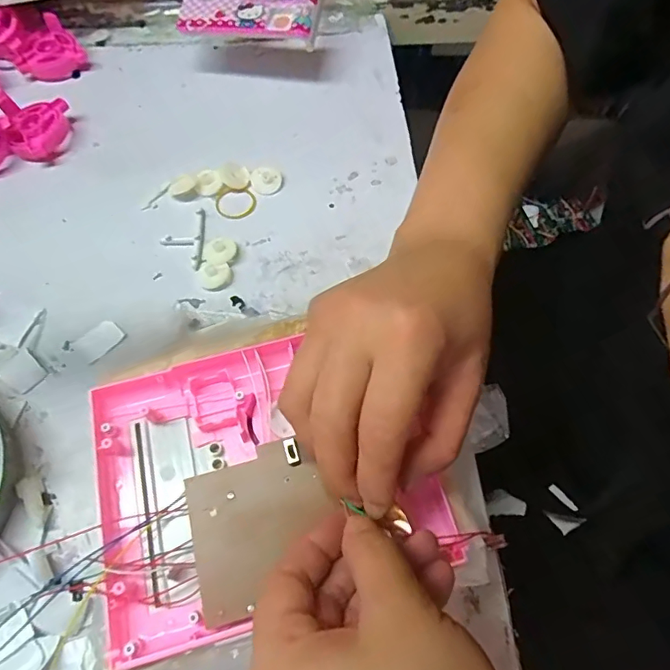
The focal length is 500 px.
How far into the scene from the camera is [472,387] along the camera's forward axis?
22.0 cm

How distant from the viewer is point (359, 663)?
14.8cm

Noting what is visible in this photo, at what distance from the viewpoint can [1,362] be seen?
0.32 meters

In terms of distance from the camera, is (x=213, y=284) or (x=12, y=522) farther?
(x=213, y=284)

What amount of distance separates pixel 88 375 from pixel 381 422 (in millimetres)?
210

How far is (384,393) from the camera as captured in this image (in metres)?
0.20

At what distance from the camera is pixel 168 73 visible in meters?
0.44

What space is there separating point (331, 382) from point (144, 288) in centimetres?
19.5

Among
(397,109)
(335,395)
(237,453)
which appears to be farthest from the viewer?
(397,109)

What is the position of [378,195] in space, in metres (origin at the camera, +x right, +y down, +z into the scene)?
(0.033, -0.105, 0.380)

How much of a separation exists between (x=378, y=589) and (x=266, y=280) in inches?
8.90

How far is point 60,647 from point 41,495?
0.08 meters

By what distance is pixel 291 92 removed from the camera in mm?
426

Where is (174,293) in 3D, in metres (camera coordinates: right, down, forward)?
(-0.109, -0.028, 0.343)

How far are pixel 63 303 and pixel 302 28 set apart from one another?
273 mm

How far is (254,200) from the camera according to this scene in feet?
1.23

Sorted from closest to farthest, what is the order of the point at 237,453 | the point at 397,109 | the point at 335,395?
the point at 335,395
the point at 237,453
the point at 397,109

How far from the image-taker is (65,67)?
1.412 feet

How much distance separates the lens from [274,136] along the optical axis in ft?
1.32

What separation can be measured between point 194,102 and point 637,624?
50.0cm

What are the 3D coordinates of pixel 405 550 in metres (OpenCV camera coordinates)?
(0.030, 0.091, 0.212)

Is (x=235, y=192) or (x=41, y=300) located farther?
(x=235, y=192)

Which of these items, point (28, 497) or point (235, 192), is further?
point (235, 192)
